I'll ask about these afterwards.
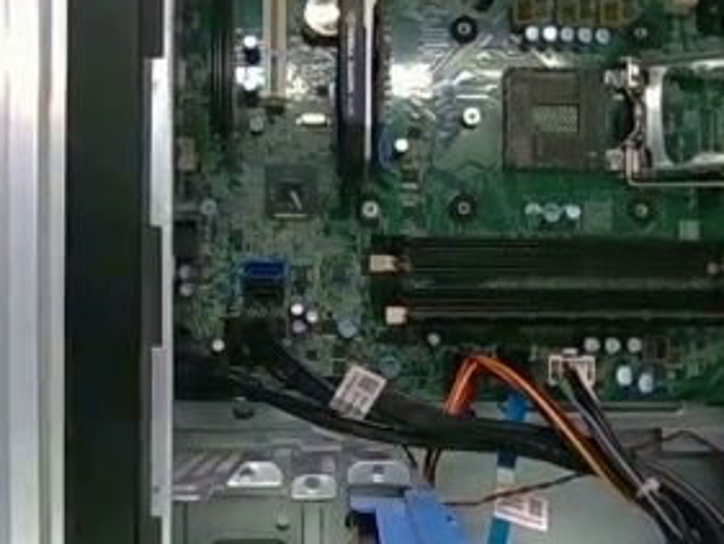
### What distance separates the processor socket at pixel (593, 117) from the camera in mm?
Its depth is about 434 mm.

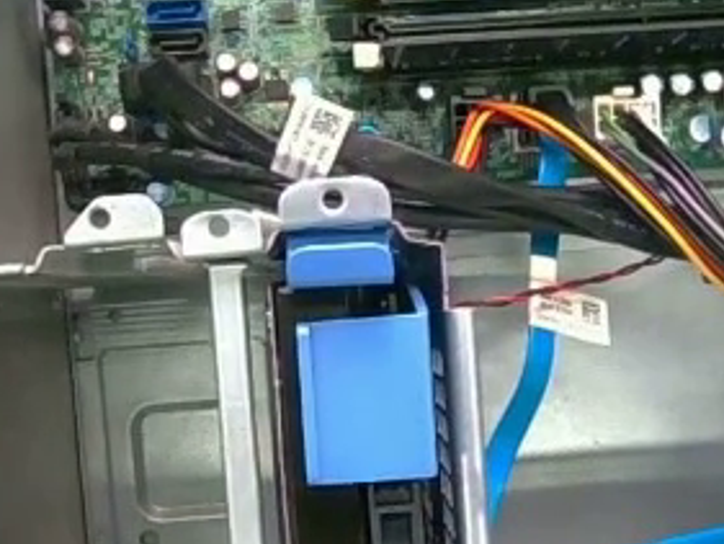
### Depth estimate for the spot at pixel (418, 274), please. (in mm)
175 mm from the camera.

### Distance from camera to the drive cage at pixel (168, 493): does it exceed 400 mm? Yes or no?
No.

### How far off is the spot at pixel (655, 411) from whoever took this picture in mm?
It's about 325 mm away.

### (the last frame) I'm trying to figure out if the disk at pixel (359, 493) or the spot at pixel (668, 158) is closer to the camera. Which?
The disk at pixel (359, 493) is in front.

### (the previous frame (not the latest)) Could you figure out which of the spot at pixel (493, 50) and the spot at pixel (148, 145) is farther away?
The spot at pixel (493, 50) is deeper.

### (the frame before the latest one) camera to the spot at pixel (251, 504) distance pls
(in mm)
428 mm.

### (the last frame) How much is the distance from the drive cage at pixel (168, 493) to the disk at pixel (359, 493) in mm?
Close to 162 mm.

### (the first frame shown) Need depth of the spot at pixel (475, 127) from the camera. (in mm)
Roughly 433 mm from the viewpoint.

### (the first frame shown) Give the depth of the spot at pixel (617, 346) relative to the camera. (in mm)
That's 418 mm.

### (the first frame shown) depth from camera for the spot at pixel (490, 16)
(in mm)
Approximately 438 mm.

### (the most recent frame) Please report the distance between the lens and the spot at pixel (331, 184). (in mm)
It's roughly 162 mm from the lens.

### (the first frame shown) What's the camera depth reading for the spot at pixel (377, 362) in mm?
Its depth is about 420 mm.

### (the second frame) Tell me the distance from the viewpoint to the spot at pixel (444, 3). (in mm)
Its depth is about 297 mm.

